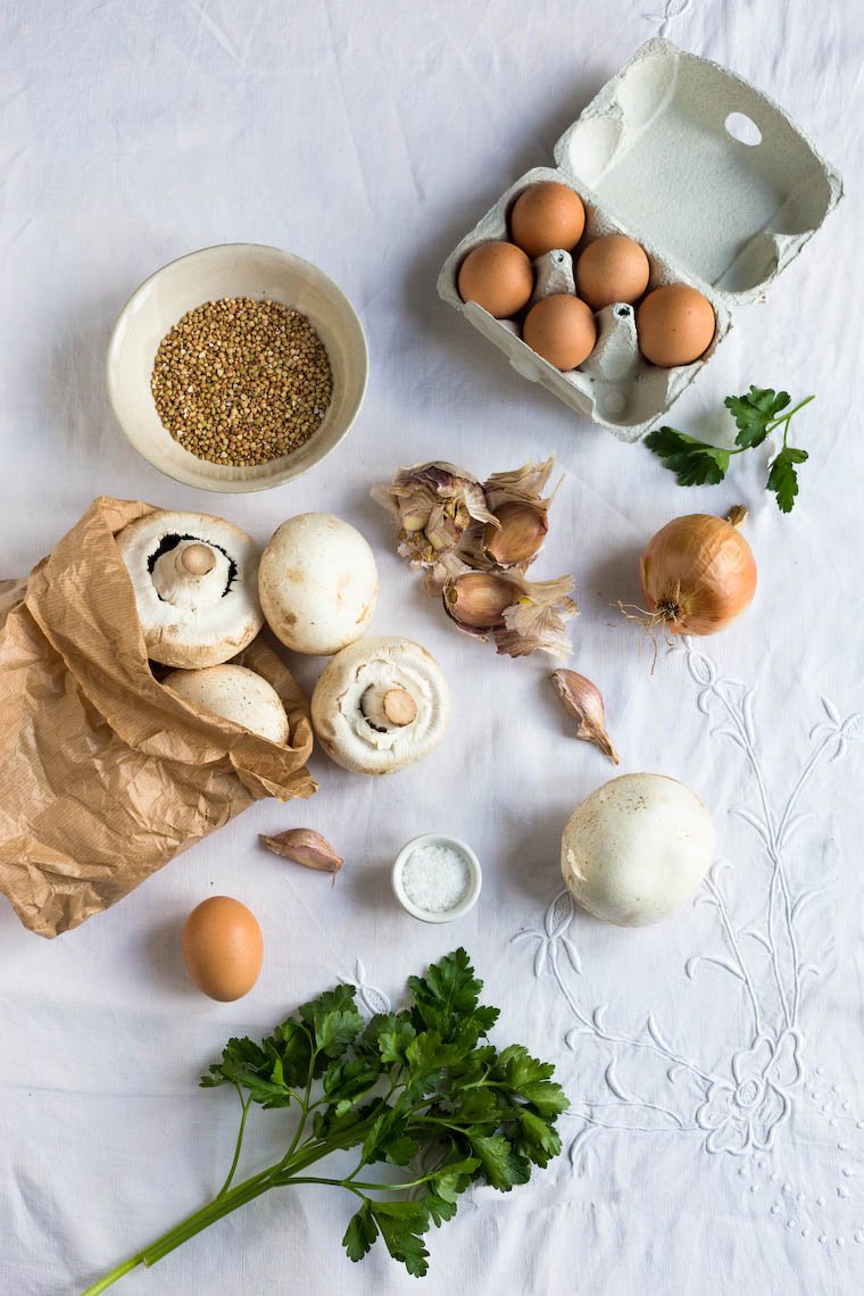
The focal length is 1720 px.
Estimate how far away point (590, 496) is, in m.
0.960
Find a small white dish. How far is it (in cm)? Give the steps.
Pixel: (209, 288)
Edge pixels: (110, 395), (356, 314)
Span in pixels = √((356 - 110)² + (395 - 314)²) = 259 px
Actual span ≈ 13.9 cm
Distance = focal length × actual span / span in pixels = 1720 × 13.9 / 259 = 92.3 cm
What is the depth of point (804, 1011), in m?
0.944
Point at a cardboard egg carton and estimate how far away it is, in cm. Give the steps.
Pixel: (675, 206)
Edge pixels: (547, 385), (756, 90)
Span in pixels = √((756 - 547)² + (385 - 90)²) = 362 px
Actual span ≈ 20.2 cm
Distance = focal length × actual span / span in pixels = 1720 × 20.2 / 362 = 96.0 cm
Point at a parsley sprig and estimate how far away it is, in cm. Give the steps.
Pixel: (748, 437)
Edge pixels: (656, 454), (805, 450)
Span in pixels = √((805 - 656)² + (454 - 450)²) = 149 px
Actual span ≈ 8.2 cm
Distance = focal length × actual span / span in pixels = 1720 × 8.2 / 149 = 94.7 cm
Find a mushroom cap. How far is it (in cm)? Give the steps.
Pixel: (192, 586)
Edge pixels: (162, 512), (222, 661)
Span in pixels = √((222 - 162)² + (661 - 512)²) = 161 px
Actual span ≈ 8.3 cm
Distance = focal length × actual span / span in pixels = 1720 × 8.3 / 161 = 88.7 cm
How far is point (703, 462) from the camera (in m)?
0.946
